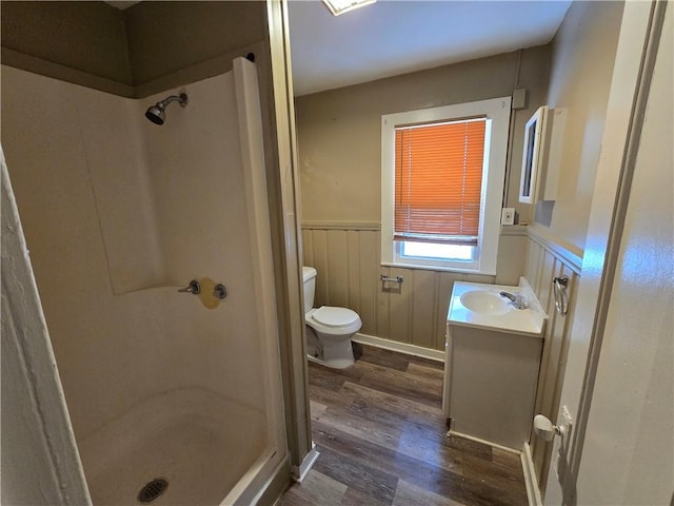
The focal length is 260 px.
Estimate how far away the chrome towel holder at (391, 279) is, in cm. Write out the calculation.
Opposite edges: (380, 278), (403, 279)
Actual size ≈ 20.1 cm
Size in the image = sqrt((403 - 380)^2 + (279 - 278)^2) = 23 px
Distance from the camera = focal length * actual size / size in the image = 260 * 20.1 / 23 = 227.2 cm
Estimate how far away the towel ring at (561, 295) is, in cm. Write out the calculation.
Opposite edges: (563, 276), (562, 315)
Actual size ≈ 15.5 cm
Size in the image = sqrt((563 - 562)^2 + (315 - 276)^2) = 39 px
Distance from the camera = focal length * actual size / size in the image = 260 * 15.5 / 39 = 103.3 cm
